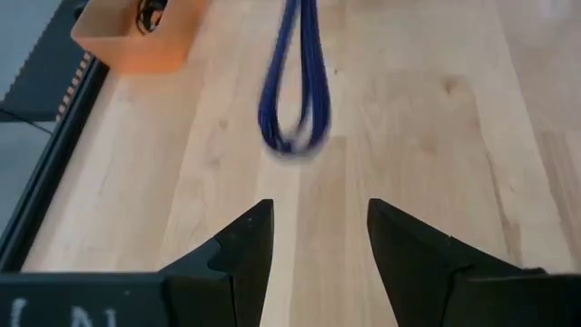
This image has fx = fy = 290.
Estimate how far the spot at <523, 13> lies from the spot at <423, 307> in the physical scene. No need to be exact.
about 44 cm
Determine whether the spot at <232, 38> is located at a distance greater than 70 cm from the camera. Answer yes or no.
no
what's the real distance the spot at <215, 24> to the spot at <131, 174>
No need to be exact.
about 25 cm
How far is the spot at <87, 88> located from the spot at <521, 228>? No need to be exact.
about 53 cm
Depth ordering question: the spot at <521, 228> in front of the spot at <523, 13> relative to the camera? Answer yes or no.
yes
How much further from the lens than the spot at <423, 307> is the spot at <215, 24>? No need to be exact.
about 37 cm
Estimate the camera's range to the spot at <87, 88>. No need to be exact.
about 40 cm
